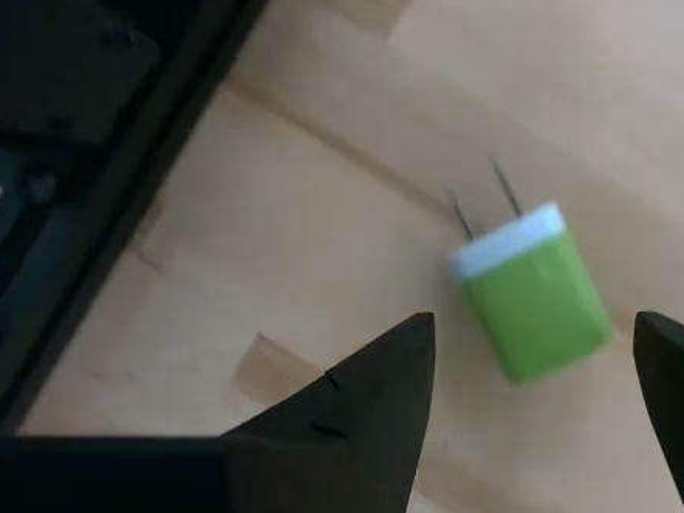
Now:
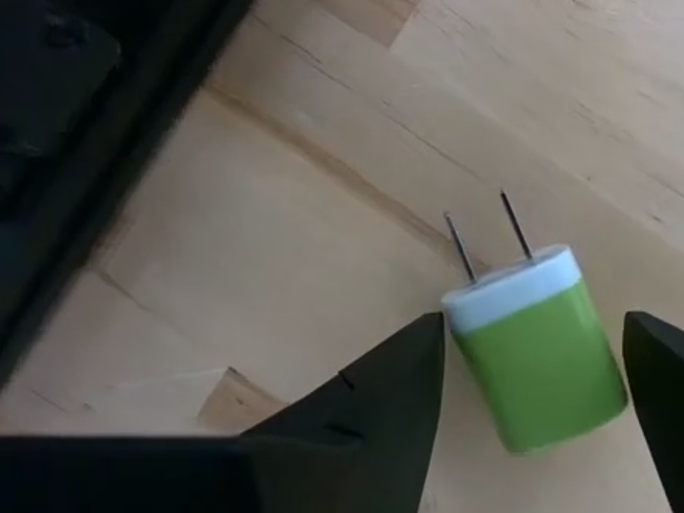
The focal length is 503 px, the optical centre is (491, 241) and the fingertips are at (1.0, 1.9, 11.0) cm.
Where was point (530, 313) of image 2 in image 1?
[522, 259]
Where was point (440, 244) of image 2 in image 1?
[439, 210]
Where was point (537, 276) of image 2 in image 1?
[527, 228]
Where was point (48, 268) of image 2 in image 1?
[95, 251]
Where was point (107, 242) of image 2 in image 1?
[143, 228]
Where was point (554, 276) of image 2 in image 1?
[542, 228]
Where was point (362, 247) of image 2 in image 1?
[371, 217]
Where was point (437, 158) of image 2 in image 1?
[434, 135]
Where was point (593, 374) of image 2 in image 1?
[580, 311]
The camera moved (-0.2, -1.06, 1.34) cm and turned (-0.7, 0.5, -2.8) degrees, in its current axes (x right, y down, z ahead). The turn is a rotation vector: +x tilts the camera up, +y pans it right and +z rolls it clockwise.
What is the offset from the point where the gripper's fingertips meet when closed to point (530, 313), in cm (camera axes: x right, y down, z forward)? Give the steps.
Match in image 1: (522, 259)
Lens distortion: small
Without the rotation = (522, 259) rotated by (0.7, -0.5, 2.8) degrees = (517, 254)
Disparity in y = 254 - 313 = -59 px
Pixels from centre = 254 - 241 = 13 px
Depth = (focal length × move down - pixels from centre × move ahead) / disparity = (503 × (-1.06) - 13 × 1.34) / (-59) = (-533.18 - 17.42) / (-59) = -550.6 / (-59) = 9.3 cm
Right of the camera = (x - centre x) × depth / focal length = (530 - 491) × 9.3 / 503 = 0.7 cm
Down from the camera = (y - centre y) × depth / focal length = (313 - 241) × 9.3 / 503 = 1.3 cm
Offset = (right, down, depth) - fingertips = (0.7, 1.3, 9.3) - (1.0, 1.9, 11.0) = (-0.3, -0.6, -1.7) cm
Is that point where the fingertips would close? maybe
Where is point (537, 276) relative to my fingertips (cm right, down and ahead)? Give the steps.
Match in image 1: (527, 228)
Lens distortion: small
Without the rotation = (527, 228) rotated by (0.7, -0.5, 2.8) degrees = (523, 224)
Disparity in y = 224 - 276 = -52 px
Pixels from centre = 224 - 241 = -17 px
Depth = (focal length × move down - pixels from centre × move ahead) / disparity = (503 × (-1.06) - (-17) × 1.34) / (-52) = (-533.18 - (-22.78)) / (-52) = -510.4 / (-52) = 9.8 cm
Right of the camera = (x - centre x) × depth / focal length = (537 - 491) × 9.8 / 503 = 0.9 cm
Down from the camera = (y - centre y) × depth / focal length = (276 - 241) × 9.8 / 503 = 0.7 cm
Offset = (right, down, depth) - fingertips = (0.9, 0.7, 9.8) - (1.0, 1.9, 11.0) = (-0.1, -1.2, -1.2) cm
Is that point where the fingertips would close? maybe
